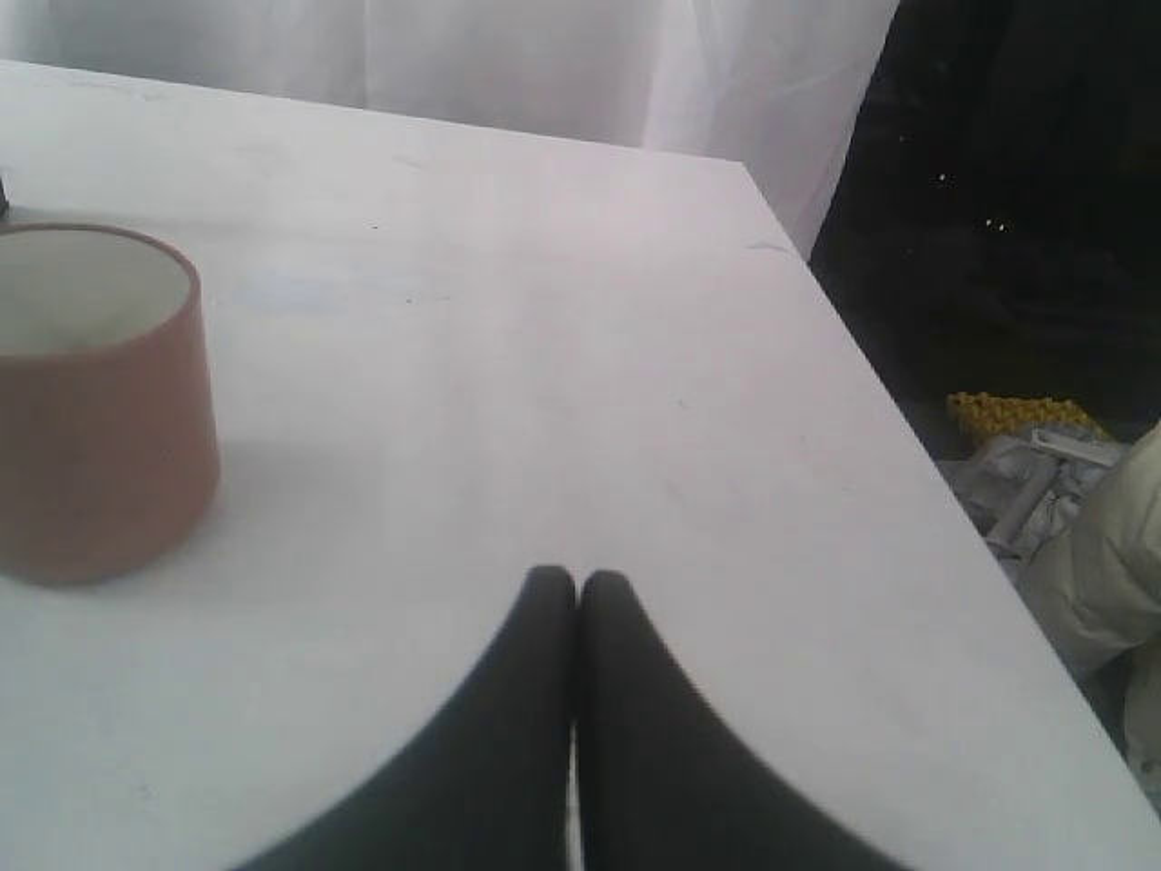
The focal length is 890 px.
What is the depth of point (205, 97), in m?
0.652
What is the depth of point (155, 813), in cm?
23.7
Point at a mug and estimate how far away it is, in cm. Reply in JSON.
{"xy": [95, 405], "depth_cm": 25.7}
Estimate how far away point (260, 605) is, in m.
0.297
